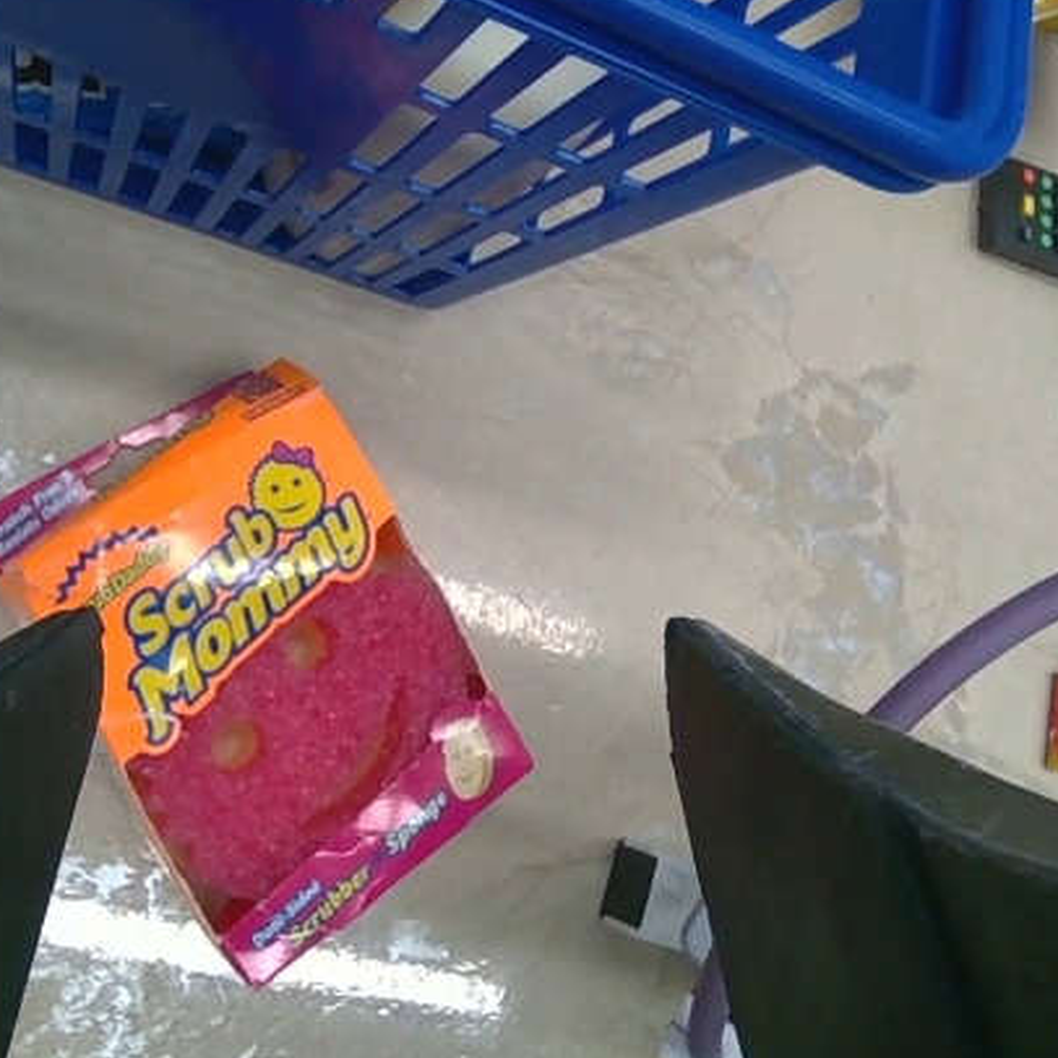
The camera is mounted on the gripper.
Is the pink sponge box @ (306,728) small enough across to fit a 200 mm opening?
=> Yep
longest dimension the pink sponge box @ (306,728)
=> I make the pink sponge box @ (306,728) about 153 mm.
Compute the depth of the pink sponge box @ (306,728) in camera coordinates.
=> Close to 285 mm.
